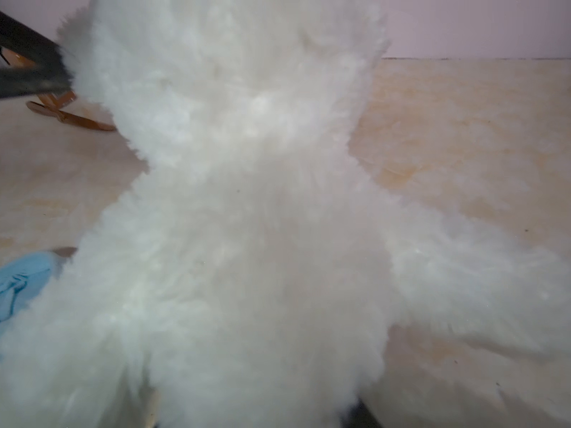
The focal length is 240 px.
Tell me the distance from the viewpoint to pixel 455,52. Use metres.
Close to 0.45 metres.
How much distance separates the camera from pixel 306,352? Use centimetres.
It's 8 centimetres away.
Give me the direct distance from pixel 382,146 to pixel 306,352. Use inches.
I'd say 11 inches.
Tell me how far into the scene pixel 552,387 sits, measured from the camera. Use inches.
It's 7 inches away.
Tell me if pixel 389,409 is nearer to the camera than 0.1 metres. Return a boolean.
false
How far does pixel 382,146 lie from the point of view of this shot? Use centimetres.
31 centimetres from the camera.
